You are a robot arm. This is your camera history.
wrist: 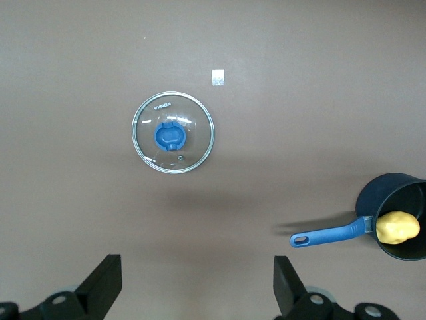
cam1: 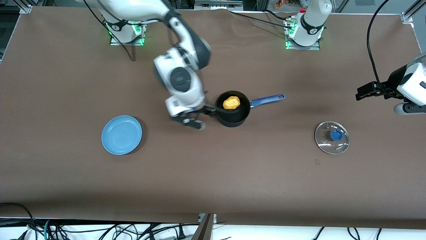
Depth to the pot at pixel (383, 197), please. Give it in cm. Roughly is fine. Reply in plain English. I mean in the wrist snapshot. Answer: Relative to the camera, the pot at pixel (383, 197) sits at a depth of 50cm.
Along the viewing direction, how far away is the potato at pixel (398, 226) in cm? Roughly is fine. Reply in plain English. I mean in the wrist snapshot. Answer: The z-distance from the camera to the potato at pixel (398, 226) is 51cm.
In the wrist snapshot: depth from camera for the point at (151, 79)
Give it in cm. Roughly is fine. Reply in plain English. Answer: Seen from the camera, the point at (151, 79) lies at a depth of 52cm.
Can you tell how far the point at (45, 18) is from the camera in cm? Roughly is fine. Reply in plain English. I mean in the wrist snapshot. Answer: The depth of the point at (45, 18) is 50cm.
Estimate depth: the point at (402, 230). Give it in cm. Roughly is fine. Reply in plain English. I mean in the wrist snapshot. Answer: From the lens, the point at (402, 230) is about 51cm away.
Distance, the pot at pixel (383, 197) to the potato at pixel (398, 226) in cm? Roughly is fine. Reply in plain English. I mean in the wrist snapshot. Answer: The estimated distance from the potato at pixel (398, 226) to the pot at pixel (383, 197) is 7cm.
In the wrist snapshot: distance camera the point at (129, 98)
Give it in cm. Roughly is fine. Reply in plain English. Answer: In camera coordinates, the point at (129, 98) has a depth of 53cm.
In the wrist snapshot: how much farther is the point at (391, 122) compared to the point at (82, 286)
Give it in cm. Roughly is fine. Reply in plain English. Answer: The point at (391, 122) is farther from the camera than the point at (82, 286) by 43cm.
